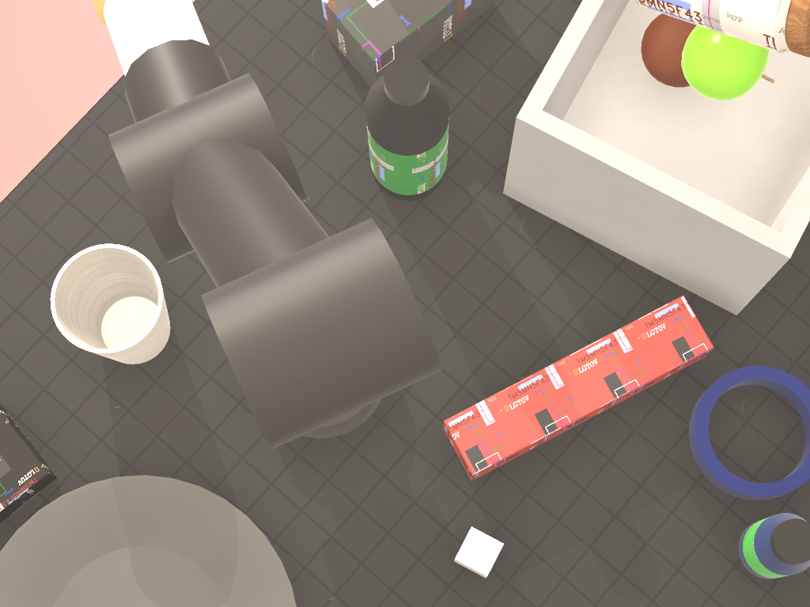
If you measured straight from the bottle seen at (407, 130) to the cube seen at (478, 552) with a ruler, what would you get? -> Approx. 30.4 centimeters.
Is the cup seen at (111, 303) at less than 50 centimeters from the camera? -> No.
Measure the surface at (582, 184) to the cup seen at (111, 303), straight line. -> Approx. 36.6 centimeters.
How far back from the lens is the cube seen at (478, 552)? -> Approx. 107.2 centimeters.
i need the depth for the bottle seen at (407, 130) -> Approx. 102.2 centimeters.
